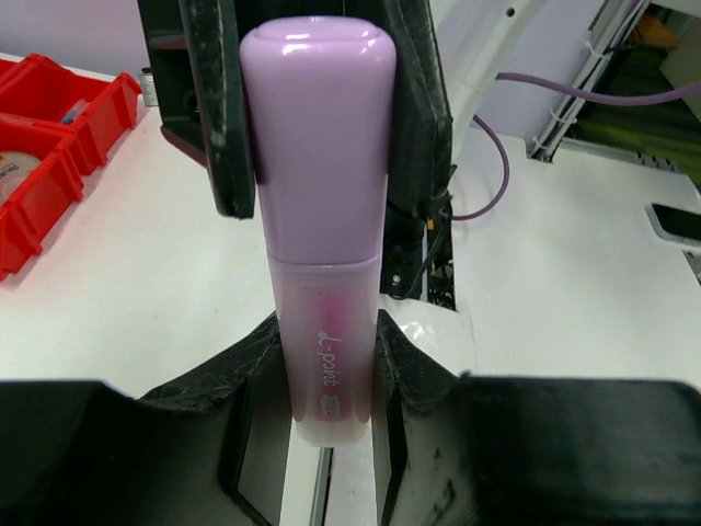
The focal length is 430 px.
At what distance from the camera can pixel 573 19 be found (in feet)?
1.975

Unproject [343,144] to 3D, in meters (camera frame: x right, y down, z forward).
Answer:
(-0.001, -0.021, 0.074)

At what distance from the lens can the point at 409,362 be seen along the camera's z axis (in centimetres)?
9.3

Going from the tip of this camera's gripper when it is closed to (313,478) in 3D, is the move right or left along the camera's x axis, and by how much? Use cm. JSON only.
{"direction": "left", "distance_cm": 2.7}

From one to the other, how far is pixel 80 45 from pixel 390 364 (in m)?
0.865

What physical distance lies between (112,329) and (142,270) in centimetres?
7.8

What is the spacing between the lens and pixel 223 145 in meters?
0.062

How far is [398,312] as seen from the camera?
0.504 meters

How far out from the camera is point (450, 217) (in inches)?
24.01

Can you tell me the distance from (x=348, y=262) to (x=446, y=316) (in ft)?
1.435

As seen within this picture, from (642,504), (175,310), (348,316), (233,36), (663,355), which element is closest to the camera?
(642,504)

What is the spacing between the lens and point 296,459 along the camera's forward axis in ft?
1.285

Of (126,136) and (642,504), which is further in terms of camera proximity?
(126,136)

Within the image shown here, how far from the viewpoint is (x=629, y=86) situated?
293.1cm

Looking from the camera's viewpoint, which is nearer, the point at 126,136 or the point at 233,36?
the point at 233,36

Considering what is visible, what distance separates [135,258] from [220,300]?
0.116 m

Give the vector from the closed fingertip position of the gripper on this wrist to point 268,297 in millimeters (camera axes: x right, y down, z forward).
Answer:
(-87, 18, 343)

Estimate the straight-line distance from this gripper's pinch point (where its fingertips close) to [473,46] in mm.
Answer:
345

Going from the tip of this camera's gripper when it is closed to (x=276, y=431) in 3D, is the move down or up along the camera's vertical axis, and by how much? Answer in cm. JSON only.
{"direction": "down", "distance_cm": 2.5}

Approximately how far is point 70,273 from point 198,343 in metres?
0.169

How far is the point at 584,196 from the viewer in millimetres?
704

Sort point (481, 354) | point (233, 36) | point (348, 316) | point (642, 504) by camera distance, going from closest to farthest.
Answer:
point (642, 504)
point (233, 36)
point (348, 316)
point (481, 354)

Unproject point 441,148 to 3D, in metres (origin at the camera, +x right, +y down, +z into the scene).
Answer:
(0.014, -0.019, 0.068)

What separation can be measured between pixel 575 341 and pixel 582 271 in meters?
0.124

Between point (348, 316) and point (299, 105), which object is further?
point (348, 316)

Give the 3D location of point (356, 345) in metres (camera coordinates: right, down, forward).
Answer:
(0.002, 0.020, 0.111)

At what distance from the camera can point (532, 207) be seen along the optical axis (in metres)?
0.669
